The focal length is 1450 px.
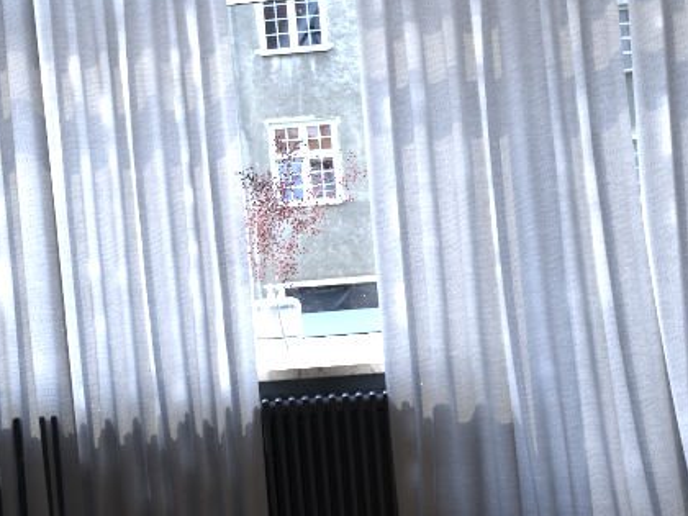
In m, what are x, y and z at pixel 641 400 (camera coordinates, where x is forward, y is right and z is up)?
(4.91, 0.96, -0.47)

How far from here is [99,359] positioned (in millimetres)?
4978

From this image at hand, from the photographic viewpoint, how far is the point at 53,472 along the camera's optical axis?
503 cm

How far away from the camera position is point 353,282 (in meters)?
5.35

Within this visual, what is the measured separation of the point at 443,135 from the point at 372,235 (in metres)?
0.59

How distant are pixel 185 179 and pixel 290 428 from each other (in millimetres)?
930

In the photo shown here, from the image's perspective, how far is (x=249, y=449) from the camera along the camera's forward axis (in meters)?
4.96

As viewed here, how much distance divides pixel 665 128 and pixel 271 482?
5.82 ft

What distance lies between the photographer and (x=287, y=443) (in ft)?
16.9

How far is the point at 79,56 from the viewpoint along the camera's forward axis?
489 cm

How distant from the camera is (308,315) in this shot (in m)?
5.36

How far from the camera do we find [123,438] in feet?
16.2

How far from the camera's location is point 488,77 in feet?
16.0

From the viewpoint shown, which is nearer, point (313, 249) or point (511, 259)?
point (511, 259)

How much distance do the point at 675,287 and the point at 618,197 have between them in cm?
36

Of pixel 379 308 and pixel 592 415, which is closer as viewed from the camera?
pixel 592 415

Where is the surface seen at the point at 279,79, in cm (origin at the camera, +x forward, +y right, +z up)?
(531, -24, 65)

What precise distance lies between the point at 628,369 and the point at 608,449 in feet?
0.89

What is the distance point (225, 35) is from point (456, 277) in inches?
44.6

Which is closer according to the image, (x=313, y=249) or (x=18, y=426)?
(x=18, y=426)

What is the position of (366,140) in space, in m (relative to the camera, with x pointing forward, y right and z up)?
(4.96, 0.07, 0.40)
